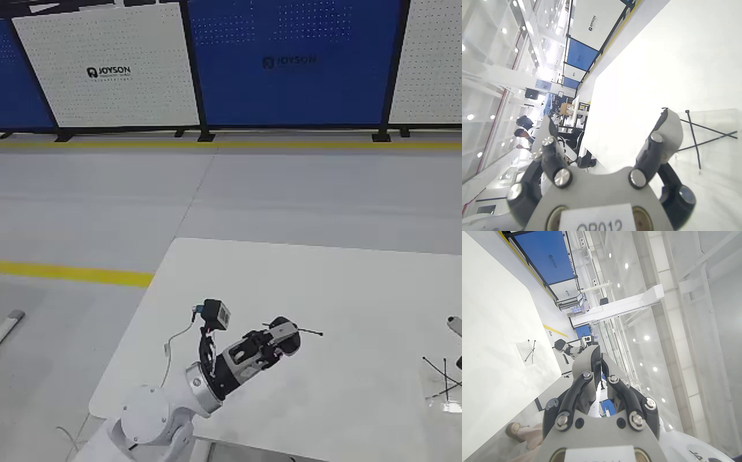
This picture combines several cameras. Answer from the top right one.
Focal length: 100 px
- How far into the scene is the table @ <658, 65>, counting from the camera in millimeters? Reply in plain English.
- In camera coordinates, the table @ <658, 65> has a depth of 293 mm.
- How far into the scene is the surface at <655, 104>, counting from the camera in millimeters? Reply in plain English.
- In camera coordinates, the surface at <655, 104> has a depth of 274 mm.
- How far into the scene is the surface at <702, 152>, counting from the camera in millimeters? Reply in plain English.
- In camera coordinates, the surface at <702, 152> has a depth of 161 mm.
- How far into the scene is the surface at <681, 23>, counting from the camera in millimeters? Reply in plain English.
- In camera coordinates, the surface at <681, 23> has a depth of 251 mm.
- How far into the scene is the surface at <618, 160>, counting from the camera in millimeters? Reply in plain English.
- In camera coordinates, the surface at <618, 160> has a depth of 371 mm.
